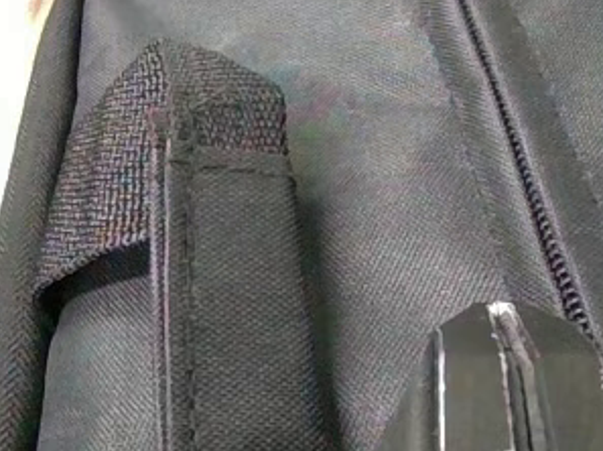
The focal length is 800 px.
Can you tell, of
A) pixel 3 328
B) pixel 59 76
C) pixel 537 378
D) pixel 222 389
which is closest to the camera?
pixel 537 378

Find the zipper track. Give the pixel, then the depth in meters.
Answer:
[463, 57], 0.142 meters

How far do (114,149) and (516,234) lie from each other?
6.8 centimetres

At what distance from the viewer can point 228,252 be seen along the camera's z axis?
11.7cm

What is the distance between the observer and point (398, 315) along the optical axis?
11.5 centimetres

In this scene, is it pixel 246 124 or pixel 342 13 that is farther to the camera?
pixel 342 13

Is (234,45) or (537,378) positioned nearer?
(537,378)

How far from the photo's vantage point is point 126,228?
5.02 inches

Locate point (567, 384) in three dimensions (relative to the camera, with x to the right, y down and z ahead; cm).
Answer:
(2.4, 1.4, 6.8)

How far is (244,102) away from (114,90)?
0.03 meters

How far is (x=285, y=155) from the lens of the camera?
128mm

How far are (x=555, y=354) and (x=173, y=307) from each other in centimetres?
5.6

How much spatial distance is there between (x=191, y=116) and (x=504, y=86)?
0.05 meters

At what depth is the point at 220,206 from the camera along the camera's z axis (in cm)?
12.2

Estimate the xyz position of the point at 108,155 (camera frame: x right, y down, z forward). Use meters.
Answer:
(-0.031, -0.011, 0.139)

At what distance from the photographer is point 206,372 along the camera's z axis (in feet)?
0.34

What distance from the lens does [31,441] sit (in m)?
0.13

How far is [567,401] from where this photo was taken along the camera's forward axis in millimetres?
66
